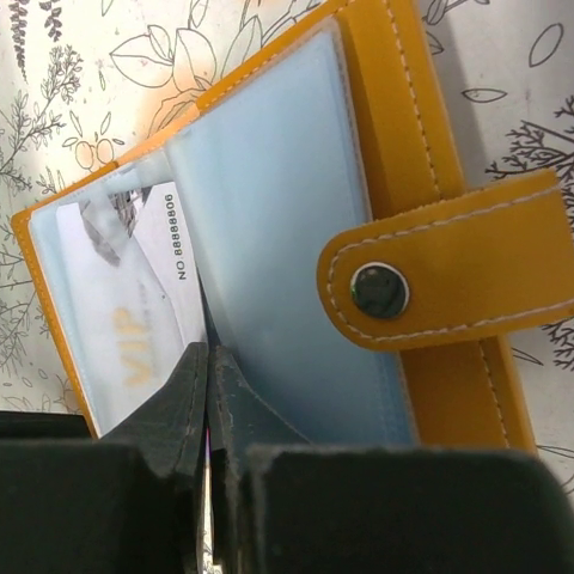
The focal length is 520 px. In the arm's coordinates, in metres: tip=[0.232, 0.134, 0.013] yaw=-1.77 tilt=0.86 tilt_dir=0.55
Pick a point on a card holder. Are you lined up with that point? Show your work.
Card holder: at (306, 150)
Spot straight below the gripper: (228, 346)
Error right in the picture ~ 0.031 m
Error up in the picture ~ 0.057 m
Picture right, in the arm's axes = (cos(yaw), sin(yaw)) = (cos(-1.77), sin(-1.77)) = (-0.198, -0.980)
Picture up, in the arm's axes = (-sin(yaw), cos(yaw)) = (0.980, -0.198)
Move = error right * picture right + error up * picture up = 0.031 * (-0.198, -0.980) + 0.057 * (0.980, -0.198) = (0.050, -0.042) m
Goal = tip + move = (0.232, 0.134) + (0.050, -0.042) = (0.282, 0.092) m
Distance to move = sqrt(0.050**2 + (-0.042)**2) = 0.065 m
Lined up (within 0.02 m)? 0.065 >= 0.02, so no
